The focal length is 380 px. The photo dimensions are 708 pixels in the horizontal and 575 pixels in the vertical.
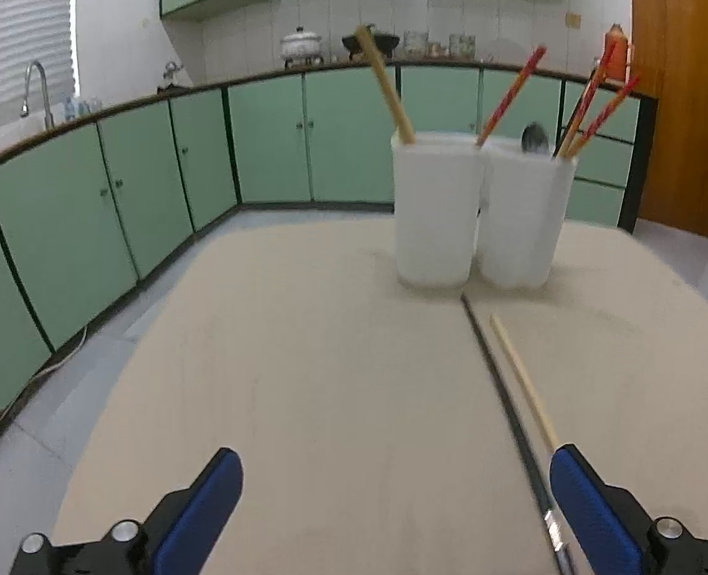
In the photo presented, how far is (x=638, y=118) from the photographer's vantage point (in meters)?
1.246

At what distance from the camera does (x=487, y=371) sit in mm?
235

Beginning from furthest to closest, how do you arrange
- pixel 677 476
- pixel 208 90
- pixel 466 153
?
pixel 208 90 > pixel 466 153 > pixel 677 476

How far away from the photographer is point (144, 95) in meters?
1.834

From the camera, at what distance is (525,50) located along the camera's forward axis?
1.693 m

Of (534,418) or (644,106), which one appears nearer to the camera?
(534,418)

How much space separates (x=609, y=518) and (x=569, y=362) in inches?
7.79

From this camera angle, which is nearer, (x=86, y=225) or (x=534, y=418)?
(x=534, y=418)

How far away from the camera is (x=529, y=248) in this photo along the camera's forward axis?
300 mm

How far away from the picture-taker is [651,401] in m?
0.192

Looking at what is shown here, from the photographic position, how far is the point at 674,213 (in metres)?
1.794

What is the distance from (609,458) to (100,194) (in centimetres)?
157.4

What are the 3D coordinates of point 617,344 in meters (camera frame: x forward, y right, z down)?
(0.244, 0.205, 0.039)

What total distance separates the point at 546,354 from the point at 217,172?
6.578 ft

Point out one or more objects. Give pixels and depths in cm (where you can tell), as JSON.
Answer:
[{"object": "wood-and-red chopstick", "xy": [524, 380], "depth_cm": 22.3}, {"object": "black chopstick", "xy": [511, 420], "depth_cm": 19.7}, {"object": "beige table", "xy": [303, 389], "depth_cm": 23.6}, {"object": "sink tap", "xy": [46, 101]}]

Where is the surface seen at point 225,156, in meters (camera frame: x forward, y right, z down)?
(1.961, -0.719, -0.743)

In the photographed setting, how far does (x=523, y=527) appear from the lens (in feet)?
0.460

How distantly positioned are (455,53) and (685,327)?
66.68 inches
